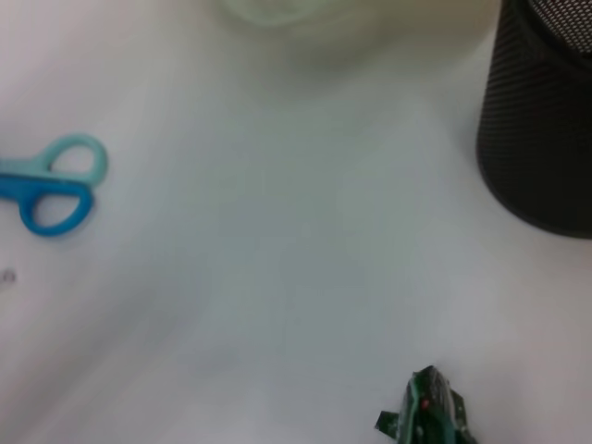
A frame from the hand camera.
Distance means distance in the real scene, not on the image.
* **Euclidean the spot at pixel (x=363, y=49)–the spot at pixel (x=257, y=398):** 16.6 cm
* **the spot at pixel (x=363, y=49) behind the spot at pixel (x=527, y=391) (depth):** 6.5 cm
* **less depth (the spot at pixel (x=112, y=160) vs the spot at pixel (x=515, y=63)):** the spot at pixel (x=515, y=63)
